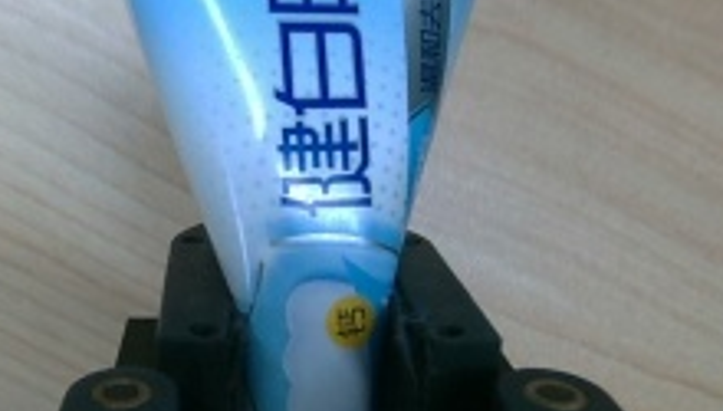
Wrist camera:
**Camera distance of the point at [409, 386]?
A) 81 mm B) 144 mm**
A) 81 mm

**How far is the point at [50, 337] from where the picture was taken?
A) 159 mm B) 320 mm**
A) 159 mm

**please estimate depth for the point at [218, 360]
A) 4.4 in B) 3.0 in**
B) 3.0 in

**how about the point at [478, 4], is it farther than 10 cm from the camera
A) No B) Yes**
B) Yes

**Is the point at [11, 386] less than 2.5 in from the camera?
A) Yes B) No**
B) No

